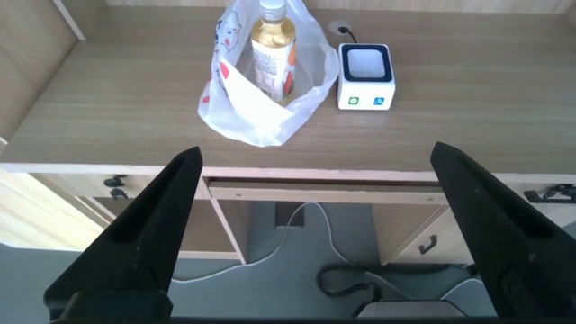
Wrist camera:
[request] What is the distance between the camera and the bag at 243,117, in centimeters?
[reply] 46.8
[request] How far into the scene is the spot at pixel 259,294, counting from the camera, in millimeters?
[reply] 1048
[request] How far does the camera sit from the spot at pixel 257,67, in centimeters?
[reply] 49.4
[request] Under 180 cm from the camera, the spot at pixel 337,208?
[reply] yes
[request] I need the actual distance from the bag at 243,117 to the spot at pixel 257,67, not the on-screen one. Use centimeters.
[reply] 9.5
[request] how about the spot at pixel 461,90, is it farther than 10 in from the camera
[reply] yes
